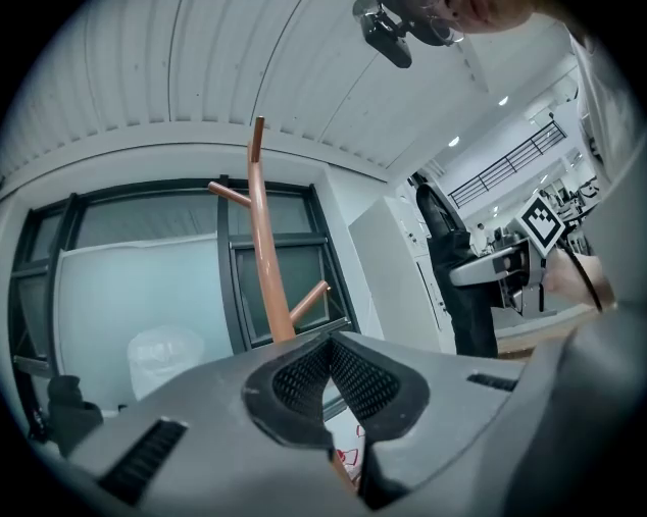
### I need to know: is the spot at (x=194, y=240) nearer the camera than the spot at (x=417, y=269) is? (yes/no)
No

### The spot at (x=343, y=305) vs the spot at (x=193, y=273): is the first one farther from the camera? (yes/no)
Yes

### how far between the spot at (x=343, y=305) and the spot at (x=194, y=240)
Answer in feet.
4.4 ft

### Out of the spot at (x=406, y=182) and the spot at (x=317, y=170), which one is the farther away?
The spot at (x=406, y=182)

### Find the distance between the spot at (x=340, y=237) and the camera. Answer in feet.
4.6 ft

